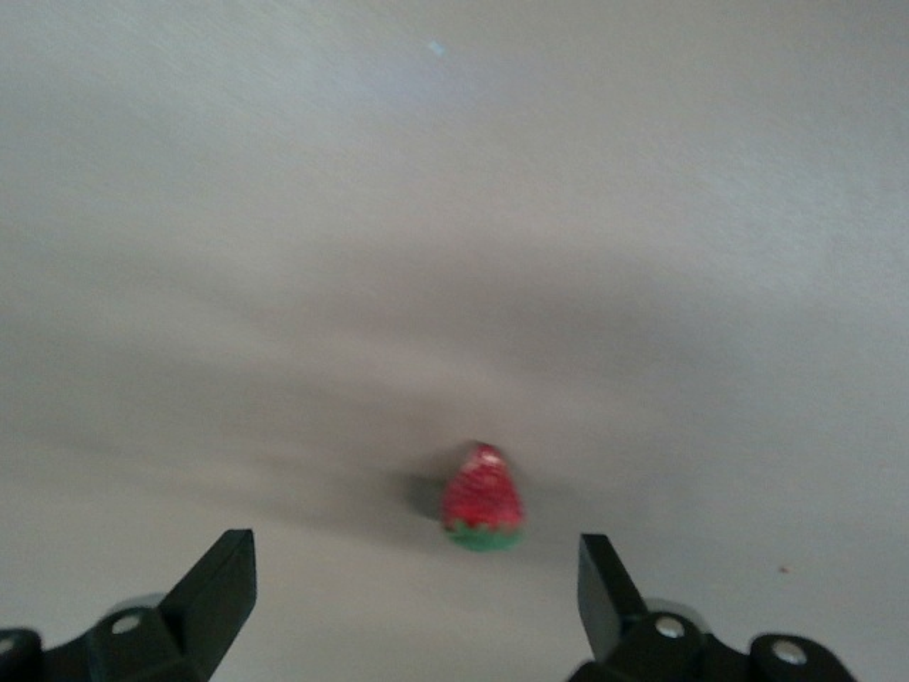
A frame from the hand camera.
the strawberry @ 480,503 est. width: 2.9 cm.
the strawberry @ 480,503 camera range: 19.8 cm.
